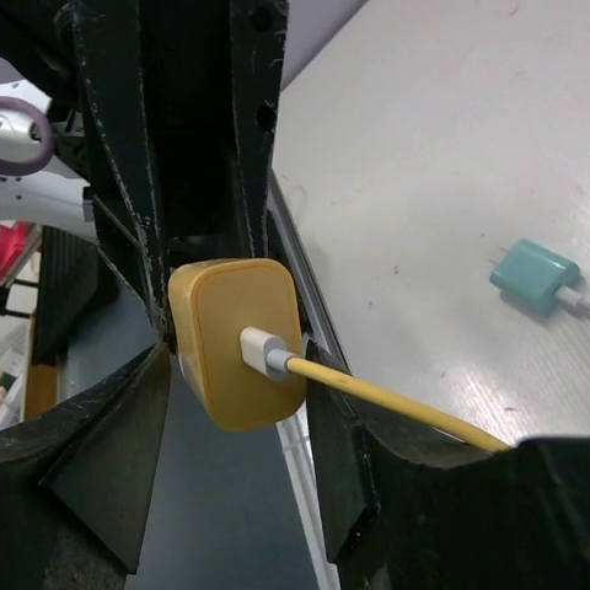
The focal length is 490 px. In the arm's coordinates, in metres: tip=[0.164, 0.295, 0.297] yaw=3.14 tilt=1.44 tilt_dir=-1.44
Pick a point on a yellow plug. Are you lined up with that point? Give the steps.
Yellow plug: pixel (220, 298)
Going straight down, the gripper lands at: (235, 352)
Error right in the image: about 0.024 m, ignoring height (the point only appears left of the landing spot because of the viewpoint)
Error up in the image: about -0.001 m
Image right, in the arm's axes = (cos(yaw), sin(yaw)) = (cos(3.14), sin(3.14)) = (-1.000, 0.002)
Image up, in the arm's axes = (-sin(yaw), cos(yaw)) = (-0.002, -1.000)
Move = error right * image right + error up * image up = 0.024 * (-1.000, 0.002) + (-0.001) * (-0.002, -1.000) = (-0.024, 0.001) m
Target = tip + move = (0.164, 0.295) + (-0.024, 0.001) = (0.140, 0.296) m
Distance to move = sqrt((-0.024)^2 + 0.001^2) = 0.024 m
Lined up (within 0.02 m)? 0.024 >= 0.02, so no
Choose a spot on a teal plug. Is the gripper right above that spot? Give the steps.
Teal plug: pixel (531, 273)
Going straight down, the gripper lands at: (235, 352)
Error right in the image: about 0.032 m
Error up in the image: about 0.127 m
Image right, in the arm's axes = (cos(yaw), sin(yaw)) = (cos(3.14), sin(3.14)) = (-1.000, 0.002)
Image up, in the arm's axes = (-sin(yaw), cos(yaw)) = (-0.002, -1.000)
Move = error right * image right + error up * image up = 0.032 * (-1.000, 0.002) + 0.127 * (-0.002, -1.000) = (-0.032, -0.127) m
Target = tip + move = (0.164, 0.295) + (-0.032, -0.127) = (0.132, 0.168) m
Distance to move = sqrt((-0.032)^2 + (-0.127)^2) = 0.131 m
Lined up (within 0.02 m)? 0.131 >= 0.02, so no
